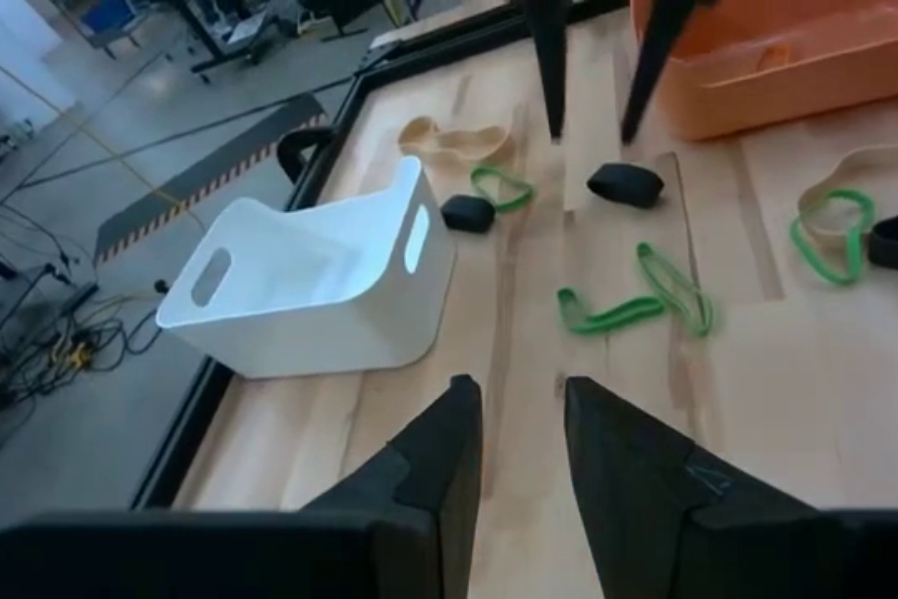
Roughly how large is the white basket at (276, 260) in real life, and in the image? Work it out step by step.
Physical size ≈ 21.8 cm
Edges: (157, 322), (454, 249)
Apparent size = sqrt((454 - 157)^2 + (322 - 249)^2) = 306 px
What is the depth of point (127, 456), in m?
1.744
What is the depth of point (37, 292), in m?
2.842
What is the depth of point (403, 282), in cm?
33.8
